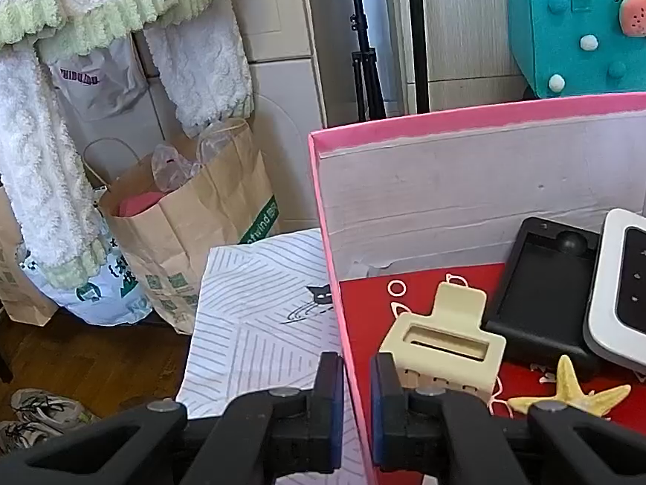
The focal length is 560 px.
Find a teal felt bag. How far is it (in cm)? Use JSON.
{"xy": [603, 15], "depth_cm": 71.8}
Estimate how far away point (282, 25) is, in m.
1.04
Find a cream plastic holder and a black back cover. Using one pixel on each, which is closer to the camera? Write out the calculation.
Cream plastic holder: pixel (444, 346), depth: about 24.3 cm
Black back cover: pixel (545, 283), depth: about 27.5 cm
Compare the depths: 24.3 < 27.5
Closer: cream plastic holder
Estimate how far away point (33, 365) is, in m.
1.17
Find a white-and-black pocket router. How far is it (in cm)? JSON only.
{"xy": [641, 298], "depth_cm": 24.3}
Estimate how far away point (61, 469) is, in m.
0.07
